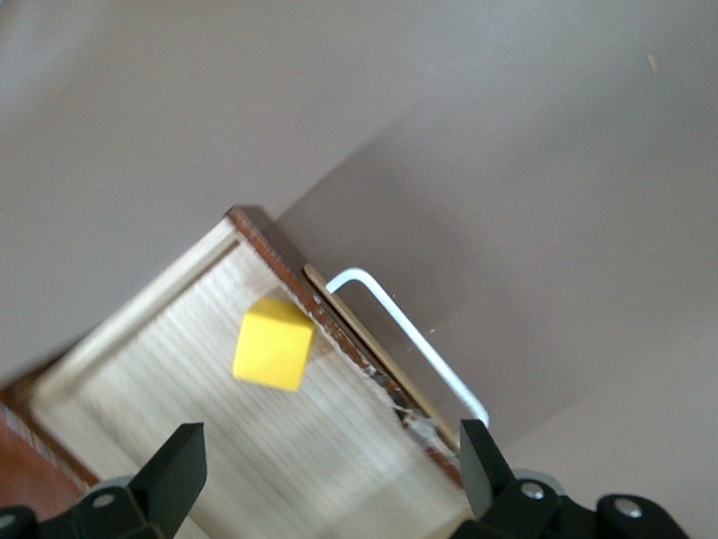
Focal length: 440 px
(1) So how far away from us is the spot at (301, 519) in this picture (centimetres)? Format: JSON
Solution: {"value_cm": 38.4}
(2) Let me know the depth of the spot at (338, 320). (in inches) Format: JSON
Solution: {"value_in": 11.6}
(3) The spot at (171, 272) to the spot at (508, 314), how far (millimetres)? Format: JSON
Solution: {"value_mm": 321}
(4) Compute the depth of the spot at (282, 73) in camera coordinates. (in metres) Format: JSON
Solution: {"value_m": 0.407}
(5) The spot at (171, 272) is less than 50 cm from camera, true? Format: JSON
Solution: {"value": true}
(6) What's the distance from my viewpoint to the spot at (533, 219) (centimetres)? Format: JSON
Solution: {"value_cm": 41.9}
